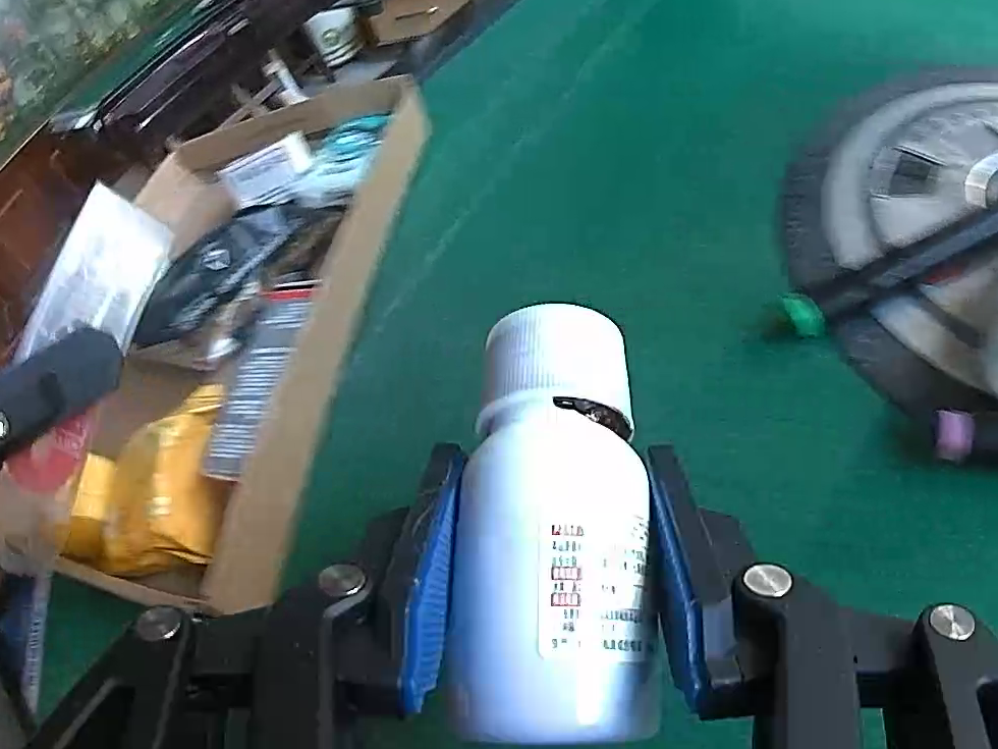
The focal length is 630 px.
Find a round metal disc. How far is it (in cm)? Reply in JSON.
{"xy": [913, 152], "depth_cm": 24.1}
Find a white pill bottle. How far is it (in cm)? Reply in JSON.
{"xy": [551, 626], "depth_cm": 8.4}
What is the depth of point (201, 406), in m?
0.230
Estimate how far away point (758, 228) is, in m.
0.243
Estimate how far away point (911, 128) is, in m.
0.251
